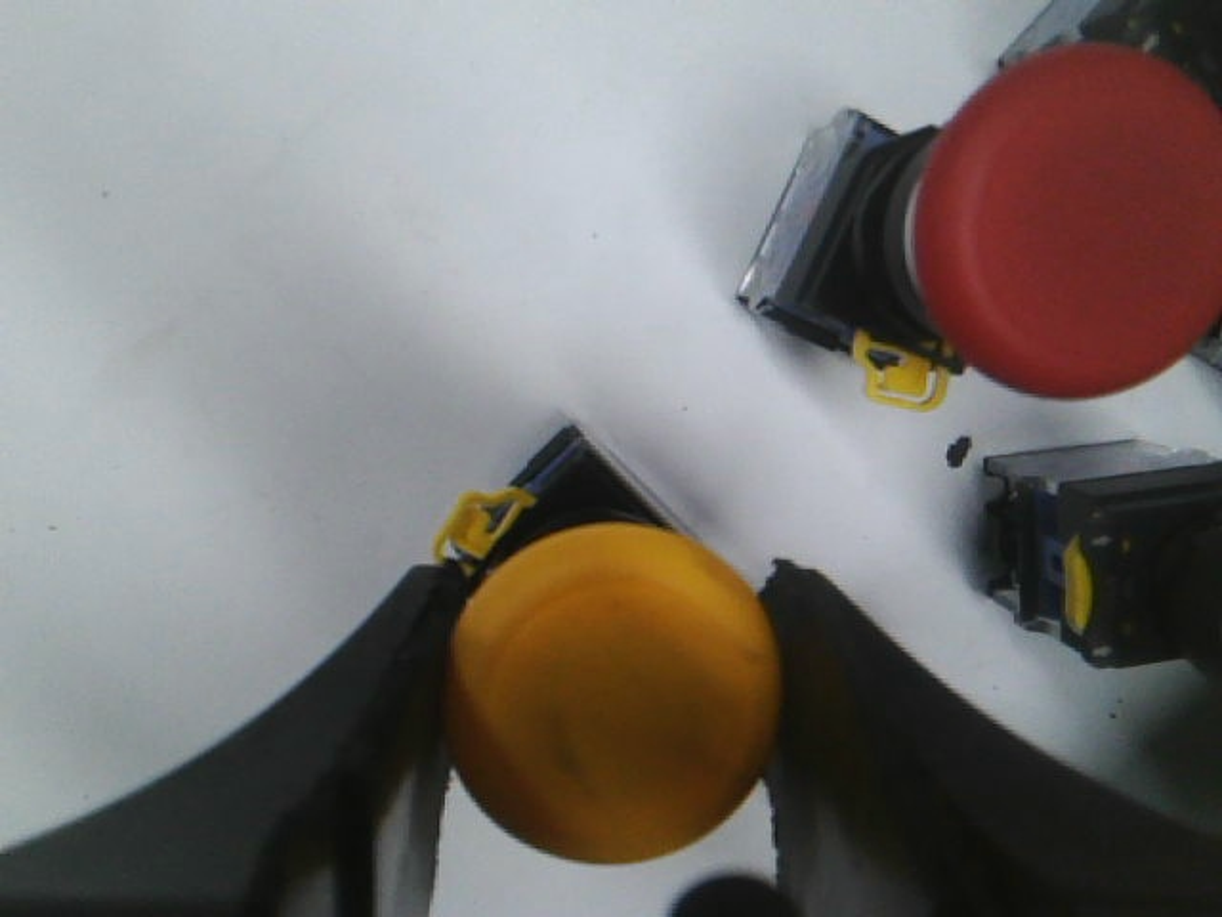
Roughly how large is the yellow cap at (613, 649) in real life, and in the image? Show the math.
Real size ≈ 3.8 cm
Edges: (613, 524), (613, 862)
Size in the image = 862 - 524 = 338 px
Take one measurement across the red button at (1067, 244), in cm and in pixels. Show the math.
Real size ≈ 3.7 cm
Edges: (1067, 48), (1067, 396)
Size in the image = 396 - 48 = 348 px
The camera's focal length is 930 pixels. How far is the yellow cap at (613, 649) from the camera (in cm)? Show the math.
Depth = focal length * real size / size in the image = 930 * 3.8 / 338 = 10.5 cm
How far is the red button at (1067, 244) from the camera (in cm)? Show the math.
Depth = focal length * real size / size in the image = 930 * 3.7 / 348 = 9.9 cm
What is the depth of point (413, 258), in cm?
16.5
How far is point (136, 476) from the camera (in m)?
0.163
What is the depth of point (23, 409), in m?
0.160
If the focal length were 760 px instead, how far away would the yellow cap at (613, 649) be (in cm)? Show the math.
Depth = focal length * real size / size in the image = 760 * 3.8 / 338 = 8.5 cm
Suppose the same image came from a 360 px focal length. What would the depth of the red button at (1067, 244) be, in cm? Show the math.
Depth = focal length * real size / size in the image = 360 * 3.7 / 348 = 3.8 cm
